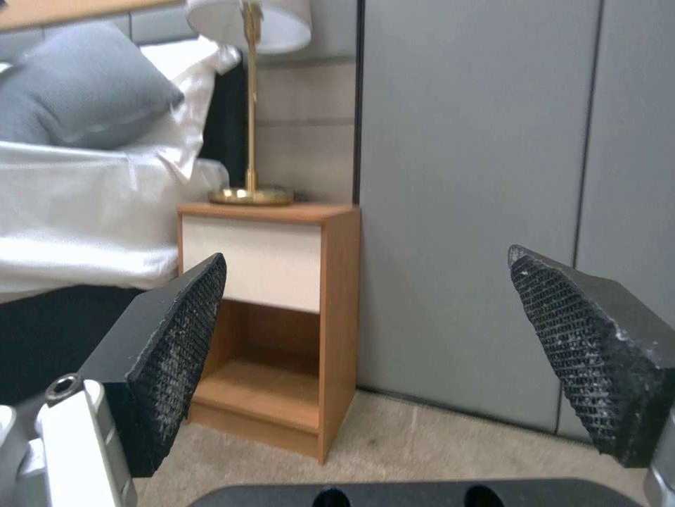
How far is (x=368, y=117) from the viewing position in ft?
3.11

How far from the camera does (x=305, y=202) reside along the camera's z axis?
104.0cm

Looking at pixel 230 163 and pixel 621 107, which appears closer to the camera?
pixel 621 107

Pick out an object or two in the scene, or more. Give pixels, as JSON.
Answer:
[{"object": "wooden nightstand", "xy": [282, 310]}]

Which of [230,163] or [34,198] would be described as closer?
[34,198]

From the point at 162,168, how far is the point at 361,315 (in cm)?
61.0

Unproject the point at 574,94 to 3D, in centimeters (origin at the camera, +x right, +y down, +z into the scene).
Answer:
(52.5, -26.9, 75.5)

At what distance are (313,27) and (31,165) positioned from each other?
28.13 inches

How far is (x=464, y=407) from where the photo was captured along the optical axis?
3.157 ft

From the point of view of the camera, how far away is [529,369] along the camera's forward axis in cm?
87.9

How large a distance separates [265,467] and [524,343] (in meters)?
0.68

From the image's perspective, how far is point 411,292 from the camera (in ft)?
3.18

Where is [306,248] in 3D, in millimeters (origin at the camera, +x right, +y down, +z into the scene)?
(-68, -10, 737)

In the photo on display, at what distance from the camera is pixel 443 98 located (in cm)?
86.8

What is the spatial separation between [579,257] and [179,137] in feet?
3.24

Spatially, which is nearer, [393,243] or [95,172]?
[95,172]

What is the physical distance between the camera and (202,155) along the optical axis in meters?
0.99

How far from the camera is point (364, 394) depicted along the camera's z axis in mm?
1045
